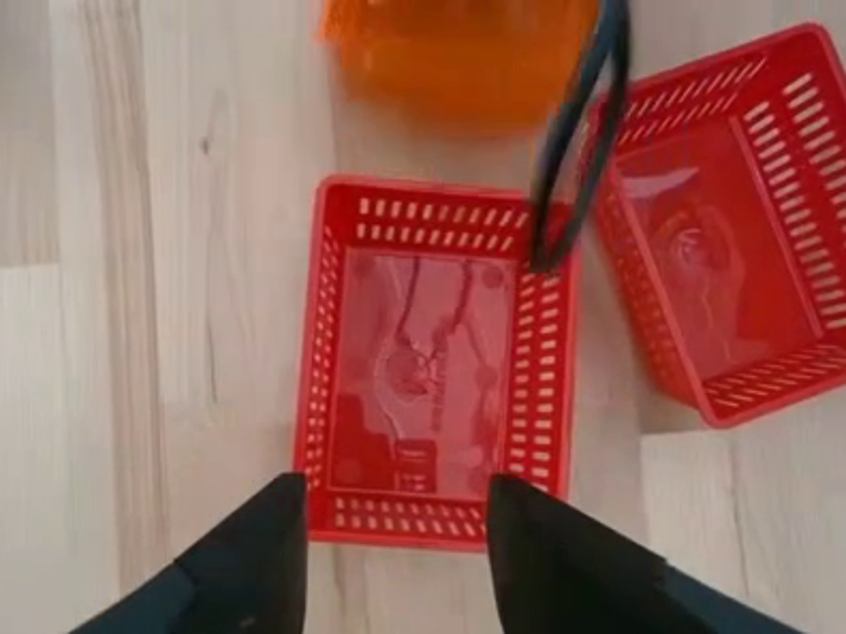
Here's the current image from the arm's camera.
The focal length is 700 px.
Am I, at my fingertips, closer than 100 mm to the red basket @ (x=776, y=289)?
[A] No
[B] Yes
A
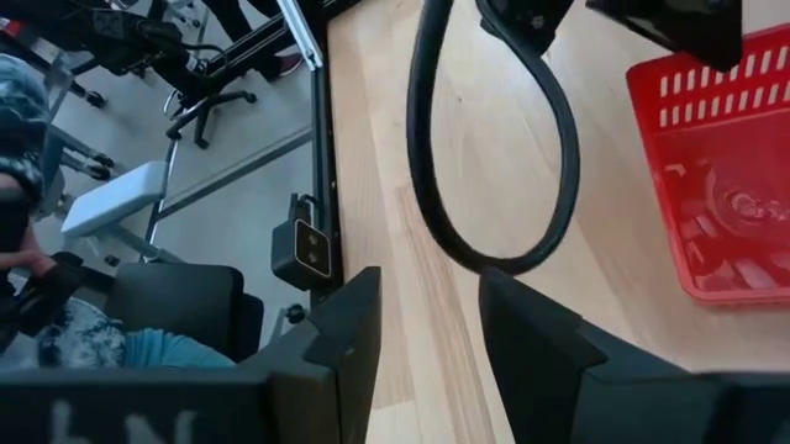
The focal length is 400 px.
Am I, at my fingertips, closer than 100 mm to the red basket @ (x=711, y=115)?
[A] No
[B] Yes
A
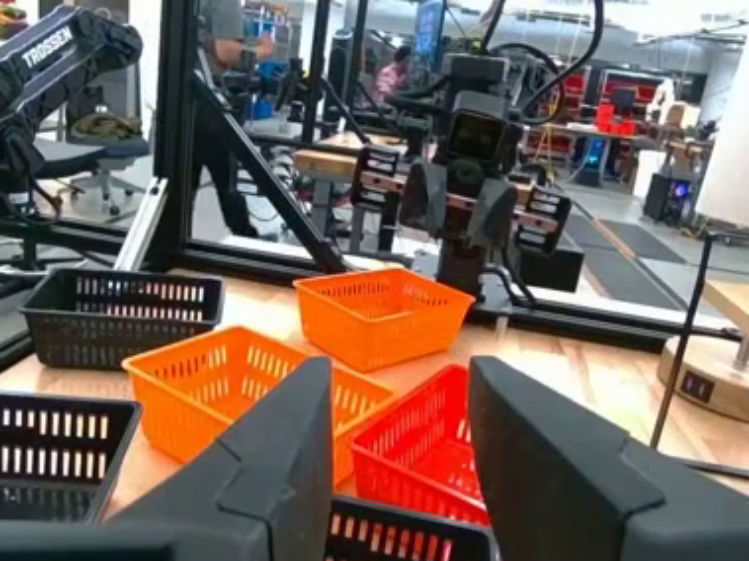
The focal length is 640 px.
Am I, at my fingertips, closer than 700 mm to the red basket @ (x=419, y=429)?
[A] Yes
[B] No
A
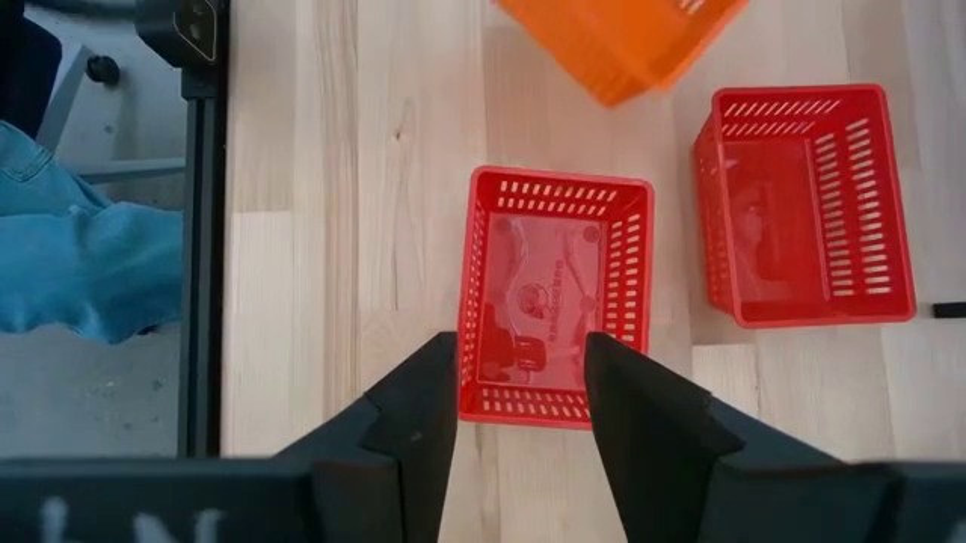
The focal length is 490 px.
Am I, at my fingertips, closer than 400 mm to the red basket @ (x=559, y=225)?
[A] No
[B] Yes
B
